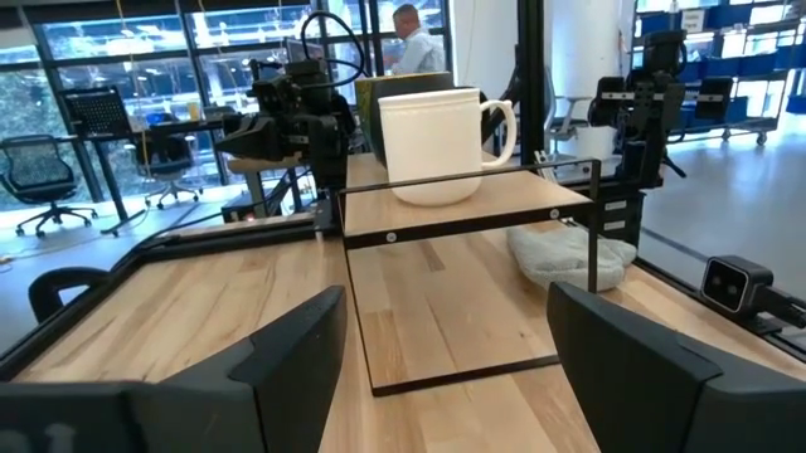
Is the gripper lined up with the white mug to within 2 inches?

Yes

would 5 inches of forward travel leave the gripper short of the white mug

Yes

